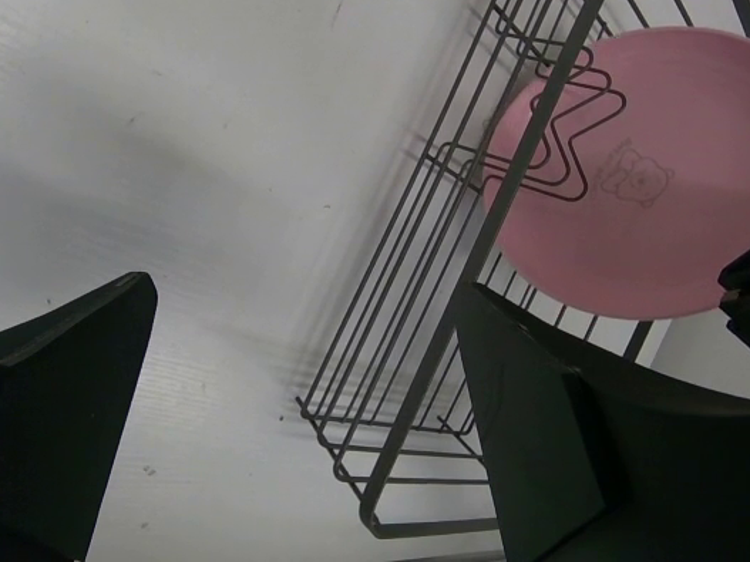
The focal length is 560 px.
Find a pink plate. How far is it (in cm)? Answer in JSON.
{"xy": [680, 170], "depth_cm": 37.5}
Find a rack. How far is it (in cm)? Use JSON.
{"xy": [386, 401], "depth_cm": 45.0}
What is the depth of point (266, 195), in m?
0.330
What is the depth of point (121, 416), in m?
0.130
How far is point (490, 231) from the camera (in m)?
0.288
